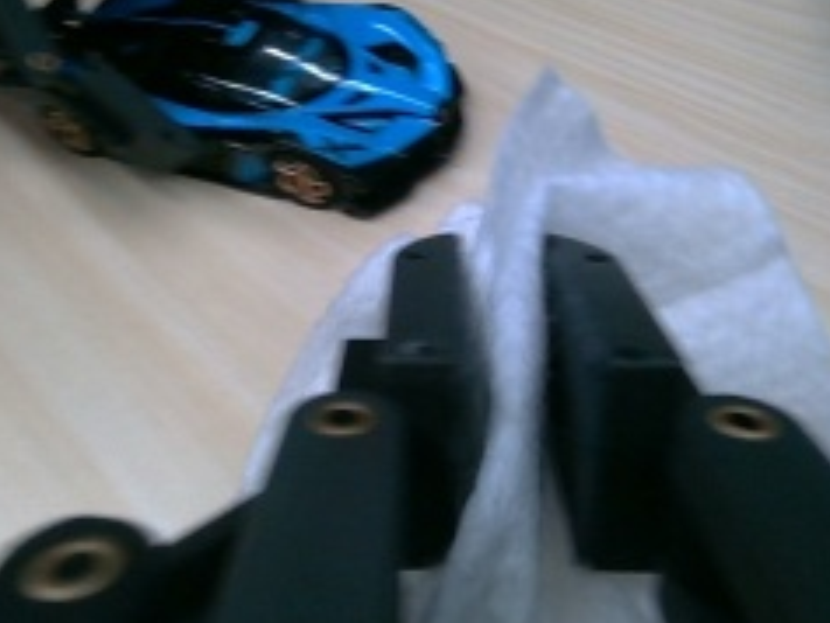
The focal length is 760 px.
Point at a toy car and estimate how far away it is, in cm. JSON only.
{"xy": [306, 89], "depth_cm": 22.1}
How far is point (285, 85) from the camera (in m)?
0.222
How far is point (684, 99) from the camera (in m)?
0.230
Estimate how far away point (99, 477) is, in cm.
17.0
